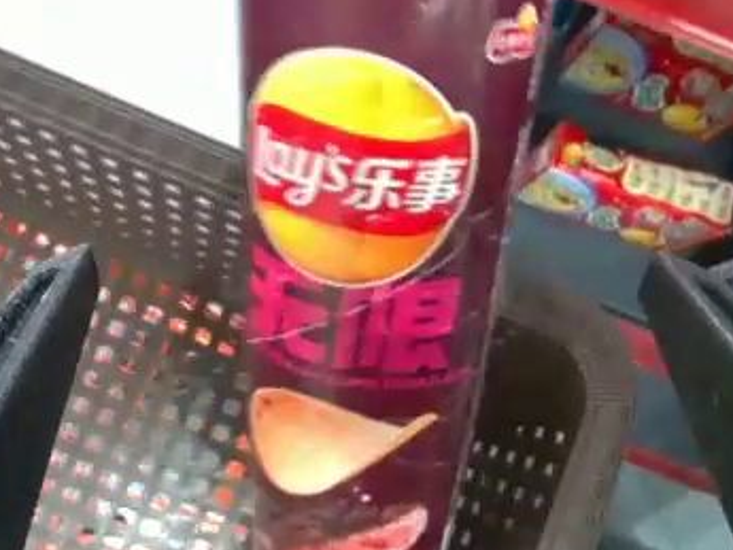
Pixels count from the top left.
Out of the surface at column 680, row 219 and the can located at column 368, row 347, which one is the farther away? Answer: surface at column 680, row 219
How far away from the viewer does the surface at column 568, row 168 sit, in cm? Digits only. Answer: 55.9
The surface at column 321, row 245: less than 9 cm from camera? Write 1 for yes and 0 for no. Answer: 0
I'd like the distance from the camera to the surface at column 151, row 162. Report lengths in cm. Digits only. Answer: 22.0
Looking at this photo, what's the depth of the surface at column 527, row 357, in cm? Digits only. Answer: 24.0
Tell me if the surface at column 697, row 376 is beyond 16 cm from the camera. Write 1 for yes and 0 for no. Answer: 0
